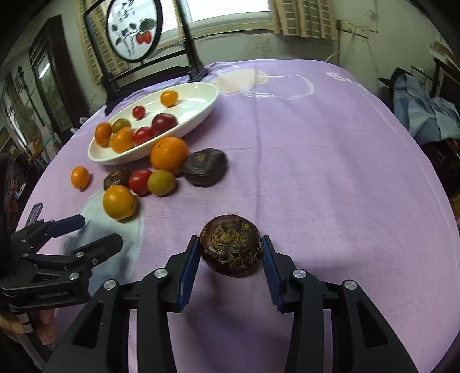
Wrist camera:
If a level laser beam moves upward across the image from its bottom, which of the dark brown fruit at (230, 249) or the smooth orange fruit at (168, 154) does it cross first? The dark brown fruit
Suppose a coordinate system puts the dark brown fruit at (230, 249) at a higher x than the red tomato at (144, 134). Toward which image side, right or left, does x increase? Right
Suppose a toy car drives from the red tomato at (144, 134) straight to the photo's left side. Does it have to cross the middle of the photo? No
